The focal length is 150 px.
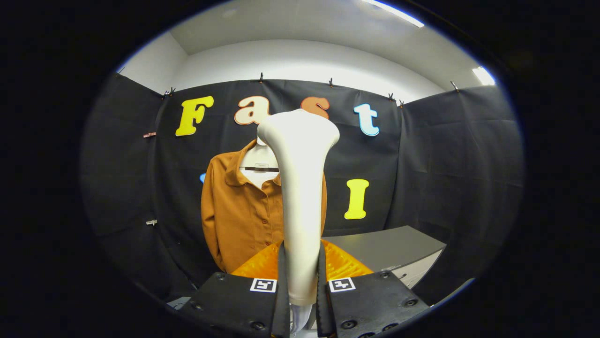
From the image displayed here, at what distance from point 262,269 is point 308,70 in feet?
4.250

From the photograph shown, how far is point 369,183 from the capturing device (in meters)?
0.960

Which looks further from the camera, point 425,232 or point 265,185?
point 425,232

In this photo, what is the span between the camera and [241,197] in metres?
0.454

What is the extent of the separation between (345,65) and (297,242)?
147.0 centimetres

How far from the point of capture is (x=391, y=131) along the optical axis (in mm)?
951

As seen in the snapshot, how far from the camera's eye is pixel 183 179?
2.495 ft

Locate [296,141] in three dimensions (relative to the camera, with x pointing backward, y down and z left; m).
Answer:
(-0.124, -0.033, 0.006)

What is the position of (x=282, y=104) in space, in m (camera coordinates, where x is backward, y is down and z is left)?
(-0.878, -0.514, 0.133)

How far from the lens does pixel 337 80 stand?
93.8 centimetres

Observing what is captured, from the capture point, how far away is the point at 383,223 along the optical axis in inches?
39.83

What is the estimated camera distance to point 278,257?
101mm

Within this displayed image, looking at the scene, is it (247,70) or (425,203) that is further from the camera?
(247,70)

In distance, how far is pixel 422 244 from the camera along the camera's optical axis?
41.8 centimetres

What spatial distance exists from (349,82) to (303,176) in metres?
1.226

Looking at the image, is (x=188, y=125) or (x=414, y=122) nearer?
(x=188, y=125)

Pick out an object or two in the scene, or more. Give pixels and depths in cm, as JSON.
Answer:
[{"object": "white garment steamer", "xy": [300, 197], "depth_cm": 11.7}, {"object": "grey table", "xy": [389, 249], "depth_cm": 45.0}, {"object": "orange-brown button shirt", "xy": [239, 214], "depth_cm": 44.9}, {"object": "white mannequin torso", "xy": [258, 164], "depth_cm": 47.6}]

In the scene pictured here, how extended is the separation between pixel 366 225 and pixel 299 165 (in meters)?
1.060
